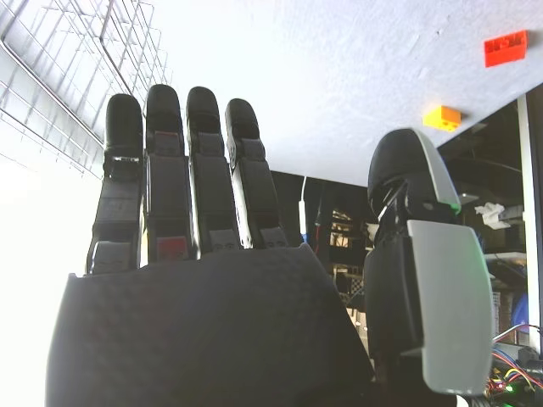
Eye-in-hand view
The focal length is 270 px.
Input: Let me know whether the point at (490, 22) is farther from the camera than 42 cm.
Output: Nope
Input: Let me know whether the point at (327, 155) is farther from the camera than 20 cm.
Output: Yep
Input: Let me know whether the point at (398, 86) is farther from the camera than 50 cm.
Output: Nope
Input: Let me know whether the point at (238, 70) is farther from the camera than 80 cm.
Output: Nope
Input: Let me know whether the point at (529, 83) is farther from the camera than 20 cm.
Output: Yep
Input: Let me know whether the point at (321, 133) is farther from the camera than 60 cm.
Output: Nope
